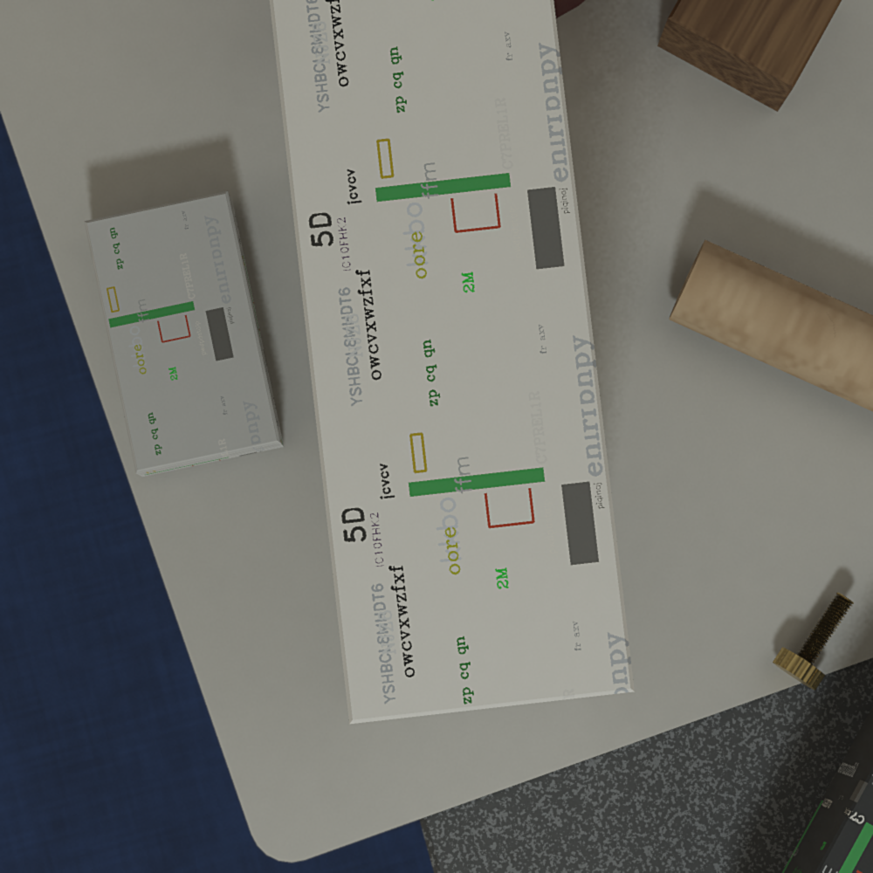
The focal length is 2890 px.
What's the length of the vector from the bolt @ (814,643) to the box @ (450,354)? Use cm.
24.3cm
how far between pixel (706,59) and pixel (224,338)
Use cm.
15.8cm
How far back is the bolt @ (814,643) relative to the box @ (450,354), as seen by the camera? Use cm.
20.7cm
what's the real distance pixel (124,760) to pixel (738,20)
Use cm.
94.4cm
How much farther off is pixel (124,760) than pixel (626,477)? Use cm.
82.4cm
What's the camera's distance to pixel (429,437)? Use cm.
60.6cm
Say how far pixel (429,437) is from pixel (626,477). Use cm.
22.8cm
Along the optical axis, what's the offset from pixel (553,586) to pixel (738,20)? Use cm.
19.1cm
